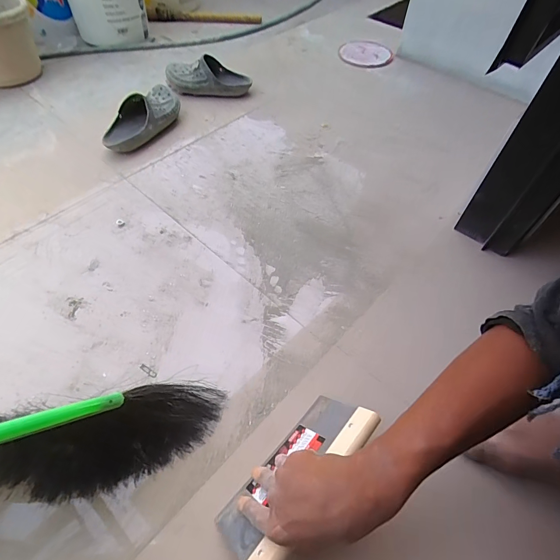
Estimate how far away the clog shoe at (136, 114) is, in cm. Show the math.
Edge pixels: (103, 144), (174, 92)
Actual size across the line of sight ≈ 21.7 cm
Apparent size = √((174 - 103)² + (144 - 92)²) = 88 px
Focal length ≈ 350 px
Depth = focal length · actual size / apparent size = 350 · 21.7 / 88 = 86.3 cm
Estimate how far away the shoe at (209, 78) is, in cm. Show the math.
Edge pixels: (165, 73), (250, 78)
Actual size across the line of sight ≈ 23.7 cm
Apparent size = √((250 - 165)² + (78 - 73)²) = 85 px
Depth = focal length · actual size / apparent size = 350 · 23.7 / 85 = 97.6 cm
